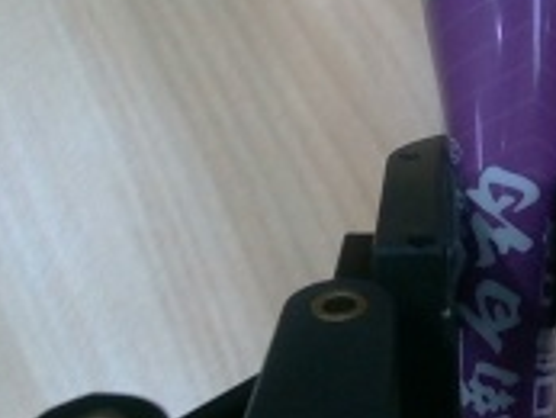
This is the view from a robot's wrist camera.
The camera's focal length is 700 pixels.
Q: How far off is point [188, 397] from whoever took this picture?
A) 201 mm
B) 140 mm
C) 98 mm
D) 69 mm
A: A)
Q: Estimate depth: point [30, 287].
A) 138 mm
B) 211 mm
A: B)
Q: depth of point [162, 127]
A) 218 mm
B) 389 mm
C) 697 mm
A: A)
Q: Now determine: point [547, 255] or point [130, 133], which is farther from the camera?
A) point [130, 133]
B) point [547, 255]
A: A)
